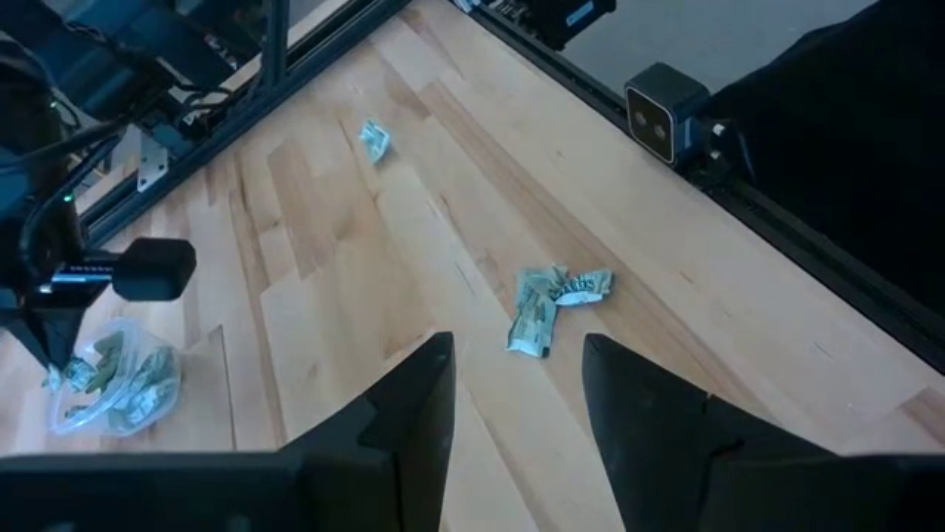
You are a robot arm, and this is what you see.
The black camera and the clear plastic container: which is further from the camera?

clear plastic container

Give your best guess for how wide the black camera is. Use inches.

2.1

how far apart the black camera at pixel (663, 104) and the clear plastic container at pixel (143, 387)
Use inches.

17.0

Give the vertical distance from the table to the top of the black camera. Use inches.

2.1

